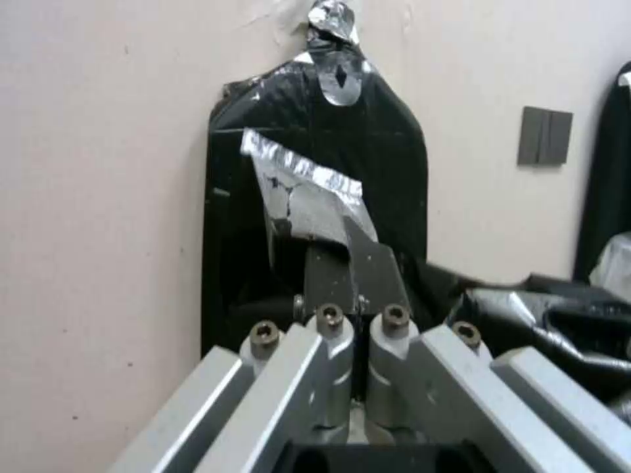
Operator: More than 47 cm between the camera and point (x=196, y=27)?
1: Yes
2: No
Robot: 2
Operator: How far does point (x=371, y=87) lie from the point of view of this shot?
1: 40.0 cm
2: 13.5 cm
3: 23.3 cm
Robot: 1
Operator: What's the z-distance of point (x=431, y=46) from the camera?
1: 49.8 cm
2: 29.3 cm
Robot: 1
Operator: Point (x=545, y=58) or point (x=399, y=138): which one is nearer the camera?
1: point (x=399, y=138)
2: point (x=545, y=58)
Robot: 1
